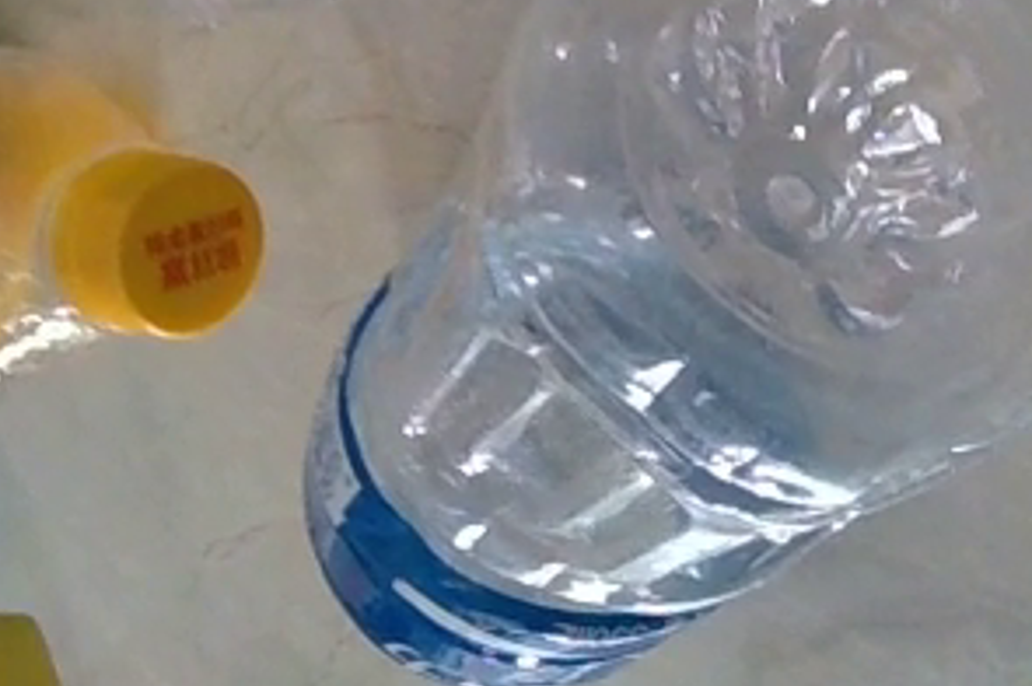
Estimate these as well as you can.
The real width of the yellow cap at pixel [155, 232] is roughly 3 centimeters.
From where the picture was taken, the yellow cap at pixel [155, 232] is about 22 centimeters away.
